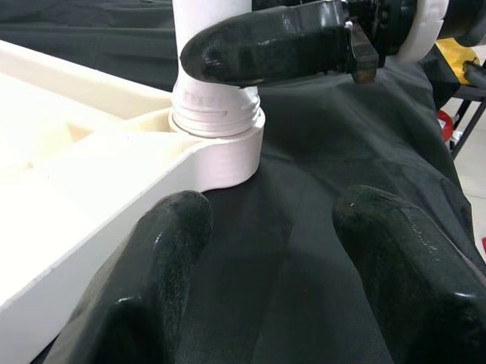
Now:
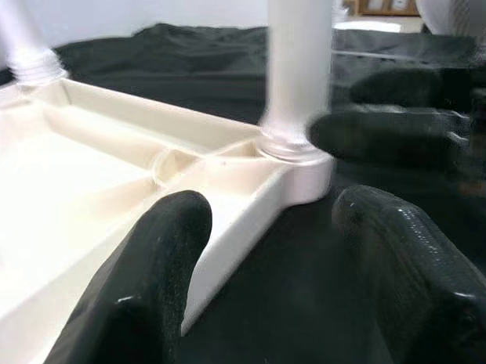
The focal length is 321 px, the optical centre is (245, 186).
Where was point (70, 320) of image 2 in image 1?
on the gripper
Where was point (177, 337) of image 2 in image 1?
on the gripper
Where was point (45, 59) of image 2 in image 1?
out of view
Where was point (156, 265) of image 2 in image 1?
on the gripper
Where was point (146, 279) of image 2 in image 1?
on the gripper
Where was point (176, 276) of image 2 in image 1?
on the gripper
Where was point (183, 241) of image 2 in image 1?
on the gripper
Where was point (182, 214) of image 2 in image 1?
on the gripper
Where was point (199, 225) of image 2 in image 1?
on the gripper
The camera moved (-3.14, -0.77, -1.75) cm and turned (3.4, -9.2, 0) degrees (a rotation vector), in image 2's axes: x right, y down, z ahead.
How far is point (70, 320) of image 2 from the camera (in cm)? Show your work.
Match in image 1: it moves with the camera, so can't triangulate
Estimated depth ≈ 6.0 cm
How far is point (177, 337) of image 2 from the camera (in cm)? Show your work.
Match in image 1: it moves with the camera, so can't triangulate
Estimated depth ≈ 7.5 cm
